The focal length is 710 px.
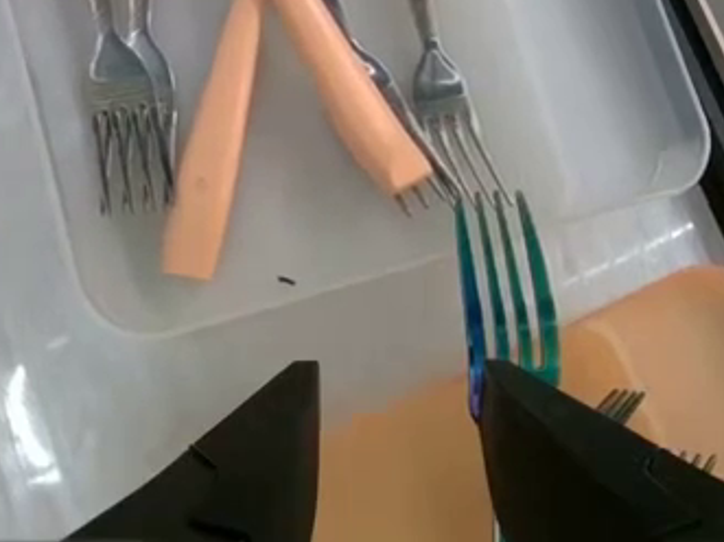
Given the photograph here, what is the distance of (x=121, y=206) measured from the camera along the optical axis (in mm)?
243

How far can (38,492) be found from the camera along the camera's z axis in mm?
225

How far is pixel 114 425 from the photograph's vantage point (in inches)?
9.20

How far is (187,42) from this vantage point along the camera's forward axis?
0.834 ft

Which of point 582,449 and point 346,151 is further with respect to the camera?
point 346,151

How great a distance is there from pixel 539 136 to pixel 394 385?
0.360 feet

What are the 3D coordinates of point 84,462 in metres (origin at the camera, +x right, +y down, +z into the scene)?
(-0.090, 0.062, 0.230)

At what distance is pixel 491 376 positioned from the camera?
0.104 meters

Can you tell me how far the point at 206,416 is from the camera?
24.0 centimetres

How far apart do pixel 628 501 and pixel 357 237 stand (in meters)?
0.195

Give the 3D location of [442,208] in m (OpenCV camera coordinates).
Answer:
(0.029, -0.023, 0.264)

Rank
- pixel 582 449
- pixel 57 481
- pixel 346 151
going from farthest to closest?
pixel 346 151
pixel 57 481
pixel 582 449

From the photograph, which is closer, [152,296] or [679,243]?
[152,296]

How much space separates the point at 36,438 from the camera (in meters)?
0.228

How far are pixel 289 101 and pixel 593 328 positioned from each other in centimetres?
13.9

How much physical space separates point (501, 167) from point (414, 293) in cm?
5.9

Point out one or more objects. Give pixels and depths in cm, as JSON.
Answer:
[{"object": "white tray", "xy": [375, 269], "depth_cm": 25.7}]

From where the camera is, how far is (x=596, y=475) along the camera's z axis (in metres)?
0.073
